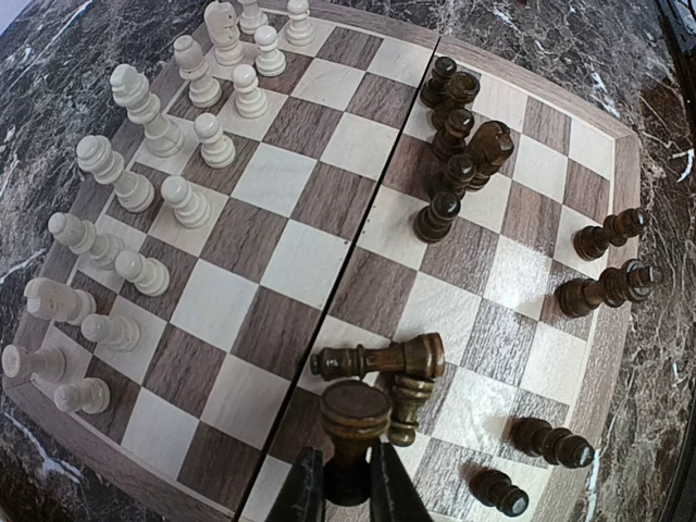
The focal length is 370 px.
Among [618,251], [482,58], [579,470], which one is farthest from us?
[482,58]

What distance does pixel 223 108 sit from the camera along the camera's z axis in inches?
6.82

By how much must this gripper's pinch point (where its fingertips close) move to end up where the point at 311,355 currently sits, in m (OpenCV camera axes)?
(-0.013, -0.018, 0.050)

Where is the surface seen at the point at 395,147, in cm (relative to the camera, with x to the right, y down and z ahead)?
(2.6, -5.3, 16.7)

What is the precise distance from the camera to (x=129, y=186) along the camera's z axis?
144 millimetres

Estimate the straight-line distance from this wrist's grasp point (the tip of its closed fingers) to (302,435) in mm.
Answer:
47

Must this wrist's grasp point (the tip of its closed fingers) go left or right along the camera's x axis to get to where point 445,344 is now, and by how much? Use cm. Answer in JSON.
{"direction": "right", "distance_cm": 4.1}

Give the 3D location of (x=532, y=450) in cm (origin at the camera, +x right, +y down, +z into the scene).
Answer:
(7.7, 7.5, 12.2)

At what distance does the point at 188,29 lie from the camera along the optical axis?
223mm

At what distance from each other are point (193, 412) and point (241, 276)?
0.060m

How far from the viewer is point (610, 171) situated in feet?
0.551

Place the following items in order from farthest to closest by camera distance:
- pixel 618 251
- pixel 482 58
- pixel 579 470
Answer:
pixel 482 58
pixel 618 251
pixel 579 470

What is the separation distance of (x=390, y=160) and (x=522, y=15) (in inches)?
8.35

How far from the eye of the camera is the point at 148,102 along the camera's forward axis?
5.25 inches

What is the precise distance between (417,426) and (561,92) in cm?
20.0

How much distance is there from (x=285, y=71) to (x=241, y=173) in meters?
0.065

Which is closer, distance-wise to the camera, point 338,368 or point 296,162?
point 338,368

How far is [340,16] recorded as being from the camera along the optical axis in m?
0.192

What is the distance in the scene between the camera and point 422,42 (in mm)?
186

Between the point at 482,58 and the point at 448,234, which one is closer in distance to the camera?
the point at 448,234

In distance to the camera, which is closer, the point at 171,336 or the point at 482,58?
the point at 171,336

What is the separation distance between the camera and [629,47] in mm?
234

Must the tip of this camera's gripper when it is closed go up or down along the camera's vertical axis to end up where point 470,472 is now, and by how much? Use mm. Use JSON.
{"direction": "down", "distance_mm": 32}

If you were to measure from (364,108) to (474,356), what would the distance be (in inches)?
4.92

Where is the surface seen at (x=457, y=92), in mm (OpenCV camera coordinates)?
(50, -72, 142)

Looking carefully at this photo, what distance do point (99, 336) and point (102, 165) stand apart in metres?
0.065

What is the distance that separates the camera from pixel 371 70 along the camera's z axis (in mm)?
179
